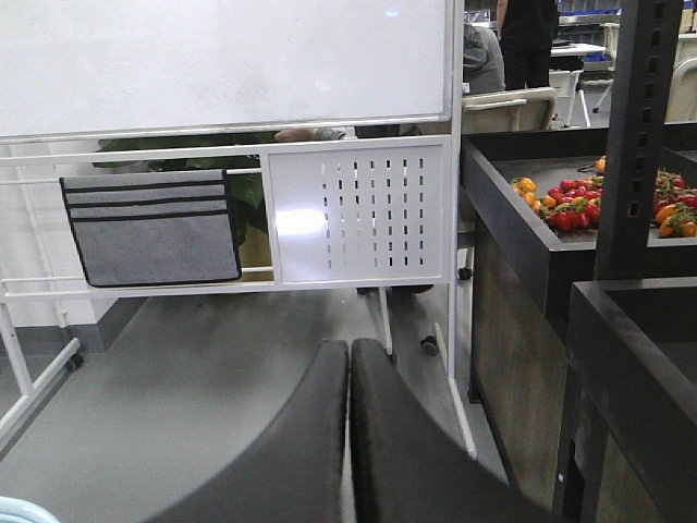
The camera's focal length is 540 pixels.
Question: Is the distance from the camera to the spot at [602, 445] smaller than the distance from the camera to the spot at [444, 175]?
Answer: Yes.

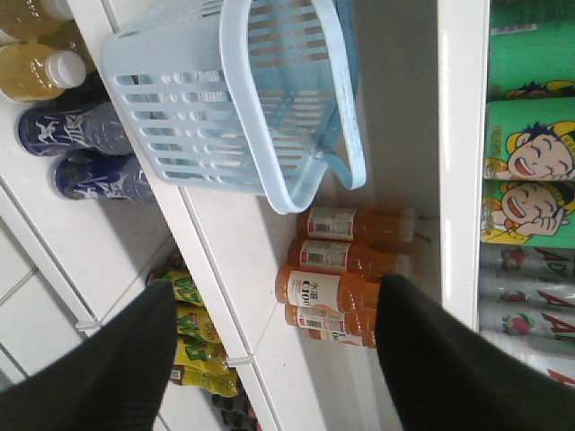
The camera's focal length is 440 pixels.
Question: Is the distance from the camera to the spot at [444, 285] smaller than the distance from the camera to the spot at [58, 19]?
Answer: Yes.

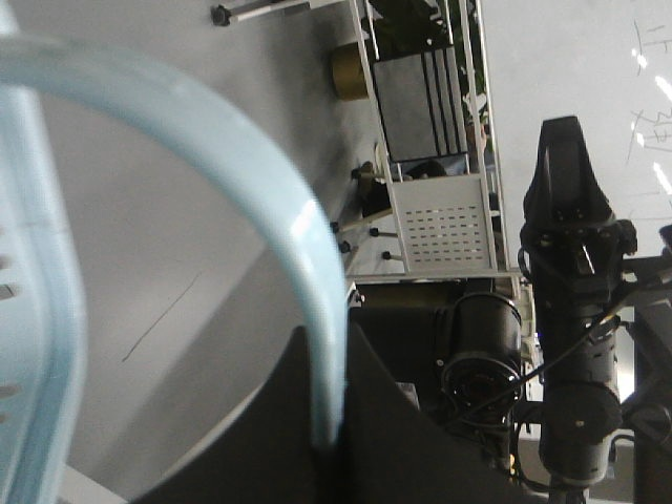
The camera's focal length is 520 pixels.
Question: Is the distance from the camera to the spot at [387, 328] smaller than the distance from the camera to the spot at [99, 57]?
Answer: No.

